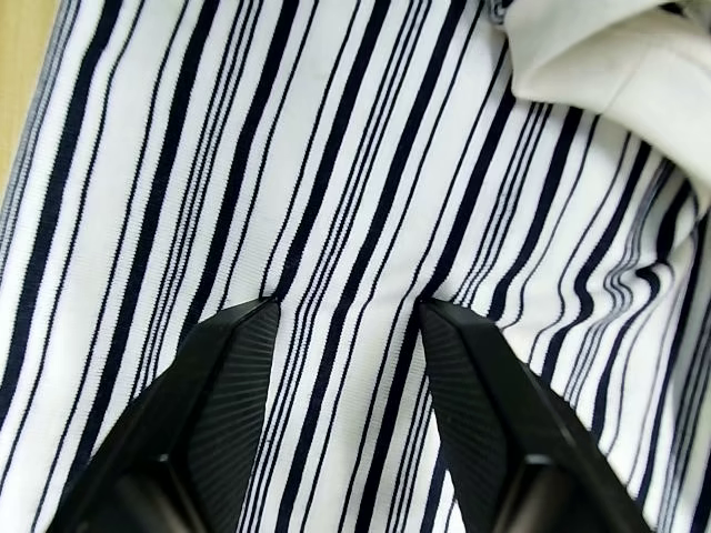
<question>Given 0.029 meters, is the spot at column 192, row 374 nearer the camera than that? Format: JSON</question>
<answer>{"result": false}</answer>
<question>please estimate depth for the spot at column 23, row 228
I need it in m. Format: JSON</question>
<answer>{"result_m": 0.084}</answer>
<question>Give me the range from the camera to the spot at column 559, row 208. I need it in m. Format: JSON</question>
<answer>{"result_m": 0.093}</answer>
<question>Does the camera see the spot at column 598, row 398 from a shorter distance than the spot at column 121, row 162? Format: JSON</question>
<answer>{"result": false}</answer>
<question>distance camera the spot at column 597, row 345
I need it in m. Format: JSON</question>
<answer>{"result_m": 0.103}</answer>
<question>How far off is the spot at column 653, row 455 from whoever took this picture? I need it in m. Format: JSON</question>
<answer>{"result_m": 0.116}</answer>
